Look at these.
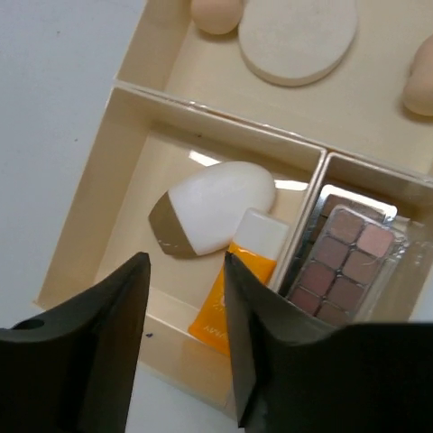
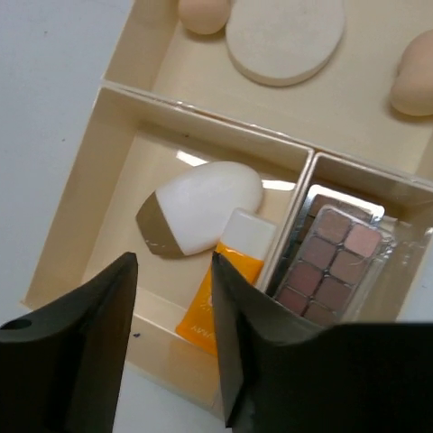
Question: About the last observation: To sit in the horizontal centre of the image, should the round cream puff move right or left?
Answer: left

